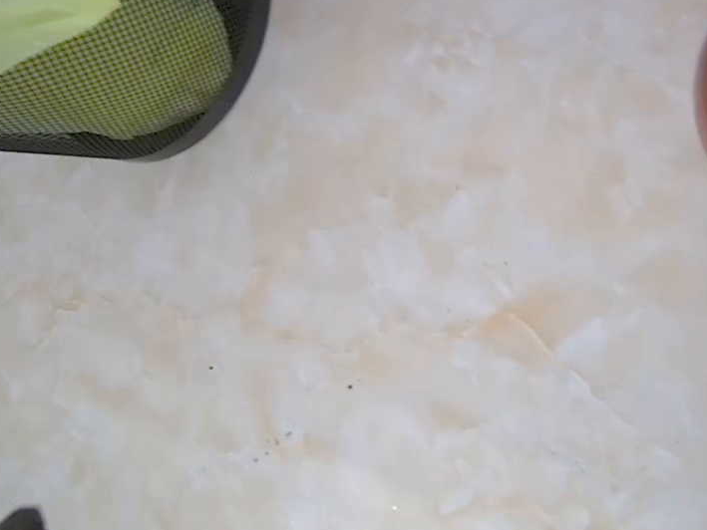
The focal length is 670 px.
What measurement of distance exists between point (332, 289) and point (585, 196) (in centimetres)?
14.3

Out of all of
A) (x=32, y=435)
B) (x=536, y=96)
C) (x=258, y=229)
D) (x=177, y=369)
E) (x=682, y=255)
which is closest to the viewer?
(x=682, y=255)

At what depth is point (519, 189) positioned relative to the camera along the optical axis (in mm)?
321

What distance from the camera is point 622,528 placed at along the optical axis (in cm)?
30.1

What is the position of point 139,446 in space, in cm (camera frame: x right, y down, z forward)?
(-13.3, 10.2, 43.8)

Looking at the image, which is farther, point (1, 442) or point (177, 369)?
point (1, 442)

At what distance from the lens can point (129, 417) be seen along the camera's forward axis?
444 mm

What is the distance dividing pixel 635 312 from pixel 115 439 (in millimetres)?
327

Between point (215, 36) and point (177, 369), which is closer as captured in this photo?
point (215, 36)

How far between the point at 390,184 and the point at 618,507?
17.7cm

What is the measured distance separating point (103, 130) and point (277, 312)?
0.133 meters

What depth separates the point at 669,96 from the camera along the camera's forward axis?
28.8cm

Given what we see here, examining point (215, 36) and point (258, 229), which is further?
point (258, 229)

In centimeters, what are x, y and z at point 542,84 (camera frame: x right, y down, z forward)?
(9.2, -8.3, 31.5)

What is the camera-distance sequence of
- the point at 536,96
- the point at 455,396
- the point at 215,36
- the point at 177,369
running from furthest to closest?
the point at 177,369
the point at 215,36
the point at 455,396
the point at 536,96

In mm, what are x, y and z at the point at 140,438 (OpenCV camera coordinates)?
(-133, 98, 438)

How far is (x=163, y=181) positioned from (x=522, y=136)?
23.5 centimetres

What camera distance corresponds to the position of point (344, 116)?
368 millimetres

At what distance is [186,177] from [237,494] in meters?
0.179

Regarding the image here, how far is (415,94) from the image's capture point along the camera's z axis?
1.140ft

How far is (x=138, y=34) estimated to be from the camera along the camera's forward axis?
31.7 cm

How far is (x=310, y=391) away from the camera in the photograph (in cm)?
37.8

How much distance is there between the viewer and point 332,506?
1.220 ft
